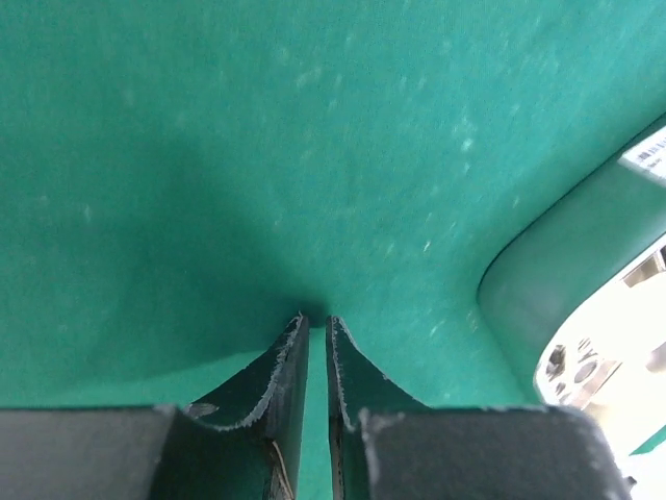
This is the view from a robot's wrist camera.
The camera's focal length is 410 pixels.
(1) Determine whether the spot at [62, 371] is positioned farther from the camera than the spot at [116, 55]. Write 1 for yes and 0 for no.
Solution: 1
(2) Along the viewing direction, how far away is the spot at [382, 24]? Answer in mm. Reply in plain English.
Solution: The camera is 102 mm from the spot at [382, 24].
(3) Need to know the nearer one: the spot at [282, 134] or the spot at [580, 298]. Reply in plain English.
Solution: The spot at [282, 134] is nearer the lens.
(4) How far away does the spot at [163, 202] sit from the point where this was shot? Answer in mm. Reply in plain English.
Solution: I'd estimate 103 mm.
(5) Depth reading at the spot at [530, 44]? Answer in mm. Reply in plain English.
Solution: Somewhere near 122 mm.
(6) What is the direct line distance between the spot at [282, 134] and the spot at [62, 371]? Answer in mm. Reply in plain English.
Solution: That's roughly 92 mm.
